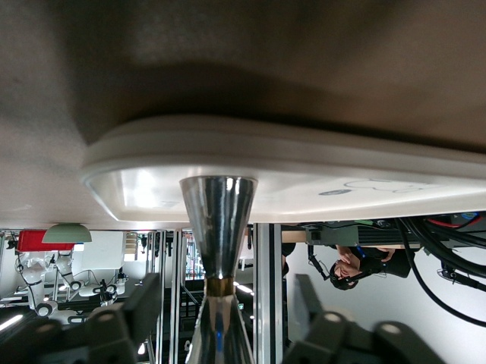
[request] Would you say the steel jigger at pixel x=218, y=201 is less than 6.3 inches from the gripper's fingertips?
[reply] yes
